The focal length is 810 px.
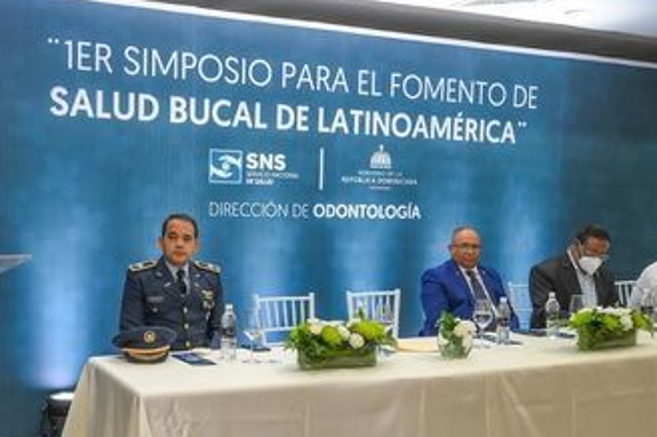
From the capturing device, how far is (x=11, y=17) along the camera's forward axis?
4.37 m

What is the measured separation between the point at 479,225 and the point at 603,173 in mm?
1295

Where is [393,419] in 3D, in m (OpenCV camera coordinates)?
(0.21, 0.67, 2.69)

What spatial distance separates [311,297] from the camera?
4706 millimetres

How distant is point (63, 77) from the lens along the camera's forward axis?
4528mm

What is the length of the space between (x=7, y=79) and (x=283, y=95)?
178 cm

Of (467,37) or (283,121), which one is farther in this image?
(467,37)

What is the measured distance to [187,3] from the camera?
5184 mm

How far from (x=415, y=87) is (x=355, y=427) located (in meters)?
3.69

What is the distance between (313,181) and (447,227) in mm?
1210

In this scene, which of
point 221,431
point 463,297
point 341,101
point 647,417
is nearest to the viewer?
point 221,431

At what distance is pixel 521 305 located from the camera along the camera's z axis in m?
6.14

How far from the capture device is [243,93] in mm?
5206

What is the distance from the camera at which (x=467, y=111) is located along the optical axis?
20.3 feet

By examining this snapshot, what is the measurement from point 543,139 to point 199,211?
2.94 m

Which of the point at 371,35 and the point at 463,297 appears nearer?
the point at 463,297

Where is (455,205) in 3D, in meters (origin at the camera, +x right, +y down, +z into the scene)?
(0.93, -0.09, 6.15)

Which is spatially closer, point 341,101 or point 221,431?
point 221,431

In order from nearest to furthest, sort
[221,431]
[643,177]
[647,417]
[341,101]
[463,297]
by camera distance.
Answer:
[221,431] < [647,417] < [463,297] < [341,101] < [643,177]

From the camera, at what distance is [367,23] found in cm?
594

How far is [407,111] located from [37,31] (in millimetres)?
2629

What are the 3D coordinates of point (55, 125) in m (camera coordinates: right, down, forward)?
(-1.55, -0.53, 4.51)

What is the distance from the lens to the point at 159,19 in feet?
16.0
